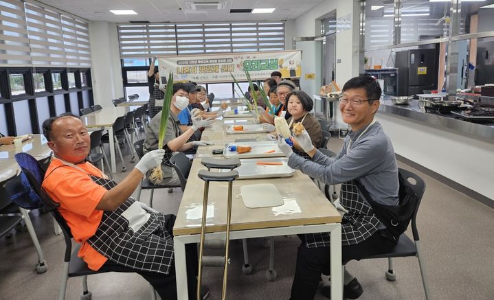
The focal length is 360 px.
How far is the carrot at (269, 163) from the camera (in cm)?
218.6
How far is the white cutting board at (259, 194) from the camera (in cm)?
164.8
